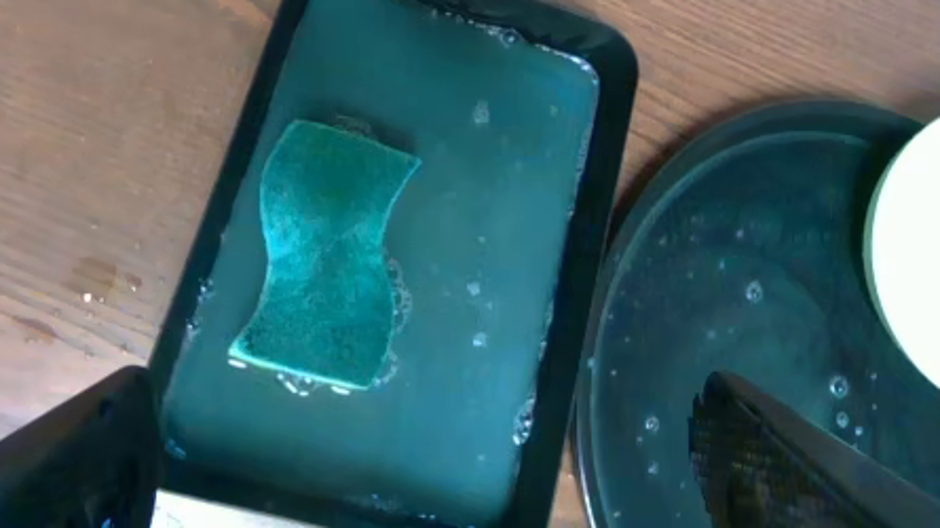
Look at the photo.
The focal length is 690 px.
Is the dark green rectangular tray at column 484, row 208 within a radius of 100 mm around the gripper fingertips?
No
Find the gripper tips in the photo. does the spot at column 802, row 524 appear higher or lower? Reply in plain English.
In the photo, the spot at column 802, row 524 appears lower than the gripper tips.
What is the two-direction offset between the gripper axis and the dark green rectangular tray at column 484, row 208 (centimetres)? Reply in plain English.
In the gripper's own frame, pointing the fingers straight at the dark green rectangular tray at column 484, row 208 calls for a shift of 3.0 cm to the right and 10.9 cm down.
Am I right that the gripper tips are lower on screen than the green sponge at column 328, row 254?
Yes.
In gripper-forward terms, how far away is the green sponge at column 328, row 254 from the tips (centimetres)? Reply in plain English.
Counting only the direction the gripper points, the green sponge at column 328, row 254 is ahead of the jaw tips by 19.7 cm.
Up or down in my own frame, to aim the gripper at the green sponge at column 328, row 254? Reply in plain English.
For pointing at the green sponge at column 328, row 254, the required vertical shift in the gripper frame is down.
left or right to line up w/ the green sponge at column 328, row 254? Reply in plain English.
To reach the green sponge at column 328, row 254, the hand has to go left.
